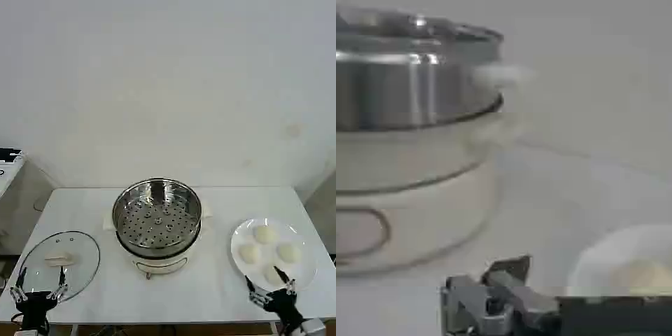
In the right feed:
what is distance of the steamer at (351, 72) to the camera It's 336 mm away.
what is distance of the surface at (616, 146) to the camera It's 691 mm away.
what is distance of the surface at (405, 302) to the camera It's 409 mm away.
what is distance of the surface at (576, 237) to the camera It's 524 mm away.
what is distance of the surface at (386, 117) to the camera It's 359 mm away.
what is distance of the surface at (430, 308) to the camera It's 400 mm away.
